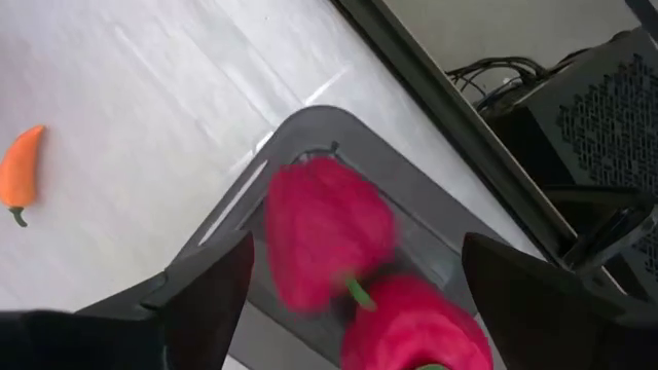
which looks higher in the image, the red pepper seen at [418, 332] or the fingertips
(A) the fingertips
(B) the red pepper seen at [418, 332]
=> (A)
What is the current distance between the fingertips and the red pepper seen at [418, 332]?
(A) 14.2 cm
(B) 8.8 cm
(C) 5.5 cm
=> (B)
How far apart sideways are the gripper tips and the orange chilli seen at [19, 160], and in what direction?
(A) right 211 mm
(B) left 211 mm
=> (B)
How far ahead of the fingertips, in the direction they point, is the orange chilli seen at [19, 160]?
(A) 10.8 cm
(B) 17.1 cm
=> (A)
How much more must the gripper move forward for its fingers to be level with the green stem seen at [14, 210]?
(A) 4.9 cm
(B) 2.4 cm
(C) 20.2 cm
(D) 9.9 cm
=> (D)
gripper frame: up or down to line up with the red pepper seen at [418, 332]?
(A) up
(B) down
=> (B)
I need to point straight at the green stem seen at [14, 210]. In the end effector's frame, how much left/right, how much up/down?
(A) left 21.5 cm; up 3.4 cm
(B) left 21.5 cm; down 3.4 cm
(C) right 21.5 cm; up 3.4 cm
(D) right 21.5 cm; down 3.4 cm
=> (B)
